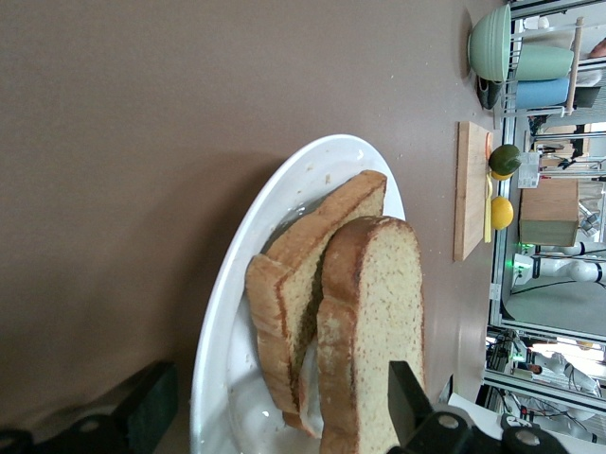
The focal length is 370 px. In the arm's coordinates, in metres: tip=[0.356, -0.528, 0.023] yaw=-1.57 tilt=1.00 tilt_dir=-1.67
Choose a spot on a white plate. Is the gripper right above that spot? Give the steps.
White plate: pixel (237, 420)
Spot straight below the gripper: (270, 365)
Gap right in the image ≈ -0.015 m
Gap up in the image ≈ -0.022 m
Image right, in the arm's axes = (cos(yaw), sin(yaw)) = (cos(-1.57), sin(-1.57)) = (0.001, -1.000)
Image up, in the arm's axes = (-sin(yaw), cos(yaw)) = (1.000, 0.001)
Move = gap right × image right + gap up × image up = -0.015 × (0.001, -1.000) + (-0.022) × (1.000, 0.001) = (-0.022, 0.015) m
New position = tip + move = (0.356, -0.528) + (-0.022, 0.015) = (0.334, -0.513) m
Distance to move = √((-0.022)² + 0.015²) = 0.027 m
Lined up (within 0.02 m)? 0.027 ≥ 0.02, so no
